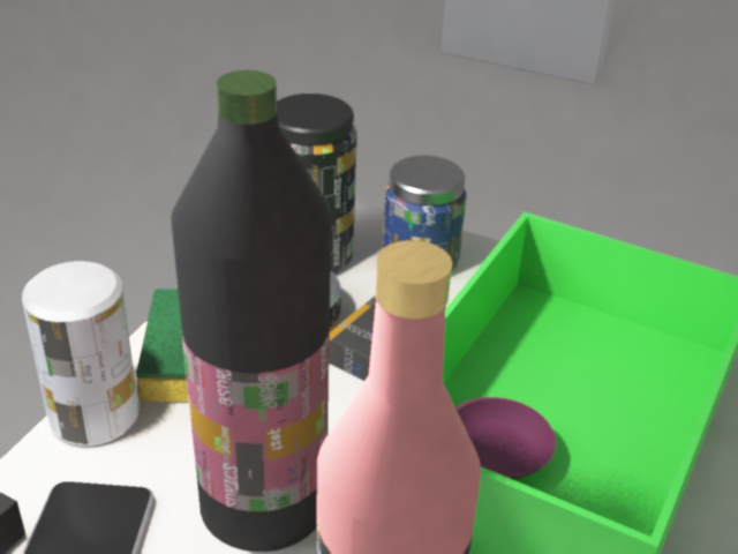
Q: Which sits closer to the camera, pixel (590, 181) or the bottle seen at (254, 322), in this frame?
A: The bottle seen at (254, 322).
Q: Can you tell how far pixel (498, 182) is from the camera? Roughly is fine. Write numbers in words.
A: Two hundred fifty-six centimetres.
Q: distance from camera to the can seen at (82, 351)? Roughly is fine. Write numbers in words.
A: Sixty-six centimetres.
